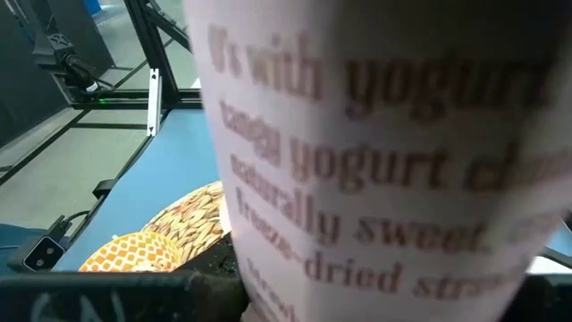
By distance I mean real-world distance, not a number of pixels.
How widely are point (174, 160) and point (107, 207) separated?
140mm

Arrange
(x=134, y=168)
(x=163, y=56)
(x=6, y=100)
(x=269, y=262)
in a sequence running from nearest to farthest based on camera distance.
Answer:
(x=269, y=262)
(x=134, y=168)
(x=163, y=56)
(x=6, y=100)

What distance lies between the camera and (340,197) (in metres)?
0.043

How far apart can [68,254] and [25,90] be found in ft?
7.897

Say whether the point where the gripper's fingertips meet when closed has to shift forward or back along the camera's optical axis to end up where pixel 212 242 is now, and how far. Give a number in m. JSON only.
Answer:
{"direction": "forward", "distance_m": 0.297}

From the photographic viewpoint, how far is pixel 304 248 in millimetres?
48

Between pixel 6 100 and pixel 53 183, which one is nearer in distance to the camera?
pixel 53 183

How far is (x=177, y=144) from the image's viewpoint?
60.0 cm

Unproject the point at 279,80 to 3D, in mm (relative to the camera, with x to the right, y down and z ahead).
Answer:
(-1, -11, 39)

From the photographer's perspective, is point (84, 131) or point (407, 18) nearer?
point (407, 18)

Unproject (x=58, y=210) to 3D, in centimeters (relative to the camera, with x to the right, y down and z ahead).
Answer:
(-124.9, 25.9, 155.7)

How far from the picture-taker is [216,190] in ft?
1.570

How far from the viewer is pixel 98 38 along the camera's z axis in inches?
110.98

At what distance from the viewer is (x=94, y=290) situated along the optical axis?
35mm

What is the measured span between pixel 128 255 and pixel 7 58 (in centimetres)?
250.8

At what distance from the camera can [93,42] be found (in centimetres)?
275.0

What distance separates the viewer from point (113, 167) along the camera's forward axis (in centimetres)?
181.0

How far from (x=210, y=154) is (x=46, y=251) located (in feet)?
0.945

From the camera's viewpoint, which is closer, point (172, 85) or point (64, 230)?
point (64, 230)

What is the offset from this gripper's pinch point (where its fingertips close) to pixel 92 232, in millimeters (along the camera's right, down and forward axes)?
(-313, 88, 334)

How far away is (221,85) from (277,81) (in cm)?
1.2

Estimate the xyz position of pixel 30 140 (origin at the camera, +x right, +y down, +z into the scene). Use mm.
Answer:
(-1869, -163, 2078)

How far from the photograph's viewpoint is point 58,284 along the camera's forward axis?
3.5cm

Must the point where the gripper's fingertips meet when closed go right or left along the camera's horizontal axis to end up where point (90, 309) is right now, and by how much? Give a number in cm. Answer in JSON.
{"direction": "left", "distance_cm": 3.5}

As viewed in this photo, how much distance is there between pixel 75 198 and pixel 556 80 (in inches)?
79.52

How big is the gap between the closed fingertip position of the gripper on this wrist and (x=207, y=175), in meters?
0.441

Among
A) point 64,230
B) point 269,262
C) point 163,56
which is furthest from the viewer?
point 163,56
